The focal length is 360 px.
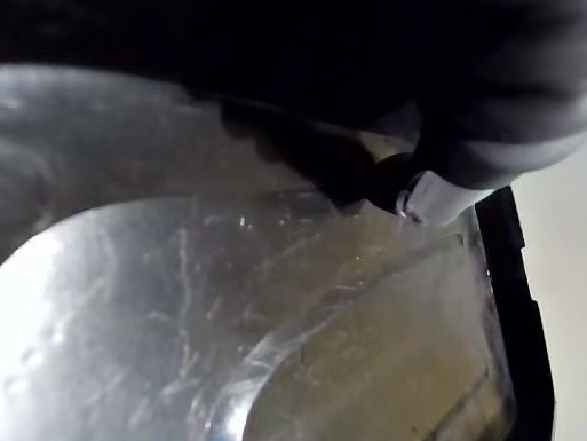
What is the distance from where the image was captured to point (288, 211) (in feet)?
0.317

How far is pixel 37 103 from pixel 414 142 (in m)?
0.097

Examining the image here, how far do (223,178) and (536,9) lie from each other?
6.1 cm

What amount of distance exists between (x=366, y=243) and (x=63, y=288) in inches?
3.39

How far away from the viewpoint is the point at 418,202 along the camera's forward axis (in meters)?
0.093

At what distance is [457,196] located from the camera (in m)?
0.084

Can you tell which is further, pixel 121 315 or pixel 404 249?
pixel 404 249

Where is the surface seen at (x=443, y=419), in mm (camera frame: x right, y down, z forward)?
(63, 84, 143)

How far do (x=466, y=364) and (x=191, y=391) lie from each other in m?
0.138

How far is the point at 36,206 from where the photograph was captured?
5.9cm

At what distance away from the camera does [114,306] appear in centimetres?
6.4

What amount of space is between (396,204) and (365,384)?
0.190 ft

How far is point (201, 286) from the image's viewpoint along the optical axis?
0.250 feet

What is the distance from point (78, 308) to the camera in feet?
0.197

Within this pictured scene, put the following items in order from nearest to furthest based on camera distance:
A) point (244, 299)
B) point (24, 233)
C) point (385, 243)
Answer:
point (24, 233) → point (244, 299) → point (385, 243)

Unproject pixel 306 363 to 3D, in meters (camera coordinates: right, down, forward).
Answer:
(0.003, 0.039, 0.093)

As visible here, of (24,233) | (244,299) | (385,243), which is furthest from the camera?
(385,243)

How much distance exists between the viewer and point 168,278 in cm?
7.1

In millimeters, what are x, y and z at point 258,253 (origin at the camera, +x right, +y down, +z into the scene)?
(-9, 8, 88)

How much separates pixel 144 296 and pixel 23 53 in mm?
45

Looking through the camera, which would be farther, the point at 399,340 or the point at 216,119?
the point at 399,340

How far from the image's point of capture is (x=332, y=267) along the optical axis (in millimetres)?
105
